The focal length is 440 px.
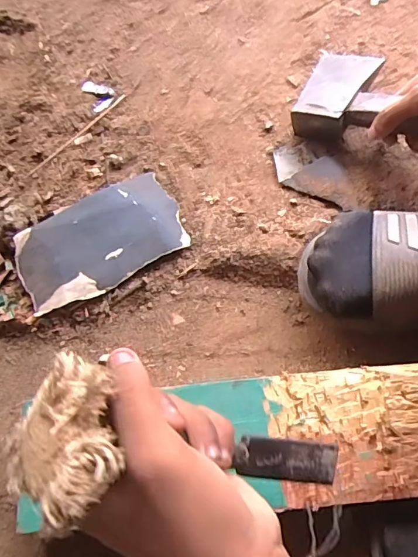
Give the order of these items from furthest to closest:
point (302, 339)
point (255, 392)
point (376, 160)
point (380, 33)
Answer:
1. point (380, 33)
2. point (376, 160)
3. point (302, 339)
4. point (255, 392)

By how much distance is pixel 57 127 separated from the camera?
498mm

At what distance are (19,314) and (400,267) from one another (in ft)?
1.113

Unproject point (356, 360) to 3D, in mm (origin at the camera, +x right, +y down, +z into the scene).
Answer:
(133, 74, 398)

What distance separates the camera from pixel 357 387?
1.120 ft

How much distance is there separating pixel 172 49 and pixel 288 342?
14.57 inches

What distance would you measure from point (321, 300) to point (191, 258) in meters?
0.133

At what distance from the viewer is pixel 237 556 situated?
0.166 m

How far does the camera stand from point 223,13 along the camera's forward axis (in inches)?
21.46

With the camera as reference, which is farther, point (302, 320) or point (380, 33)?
point (380, 33)

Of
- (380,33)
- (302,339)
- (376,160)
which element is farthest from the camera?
(380,33)

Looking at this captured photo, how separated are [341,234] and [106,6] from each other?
0.420 m

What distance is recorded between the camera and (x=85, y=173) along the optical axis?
47.9 centimetres

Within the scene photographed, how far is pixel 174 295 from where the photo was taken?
16.67 inches

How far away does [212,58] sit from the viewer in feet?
1.713

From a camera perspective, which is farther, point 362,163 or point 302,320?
point 362,163

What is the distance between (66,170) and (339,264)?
300 millimetres

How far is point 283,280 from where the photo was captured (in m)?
0.419

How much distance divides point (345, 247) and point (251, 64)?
0.271 meters

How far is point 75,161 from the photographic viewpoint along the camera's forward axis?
48.1cm

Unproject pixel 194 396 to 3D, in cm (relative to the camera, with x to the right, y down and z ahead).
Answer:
(-1.2, 9.1, 34.1)

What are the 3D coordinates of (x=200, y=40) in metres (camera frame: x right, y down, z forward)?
(-0.010, -0.285, 0.530)

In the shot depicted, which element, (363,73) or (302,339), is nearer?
(302,339)
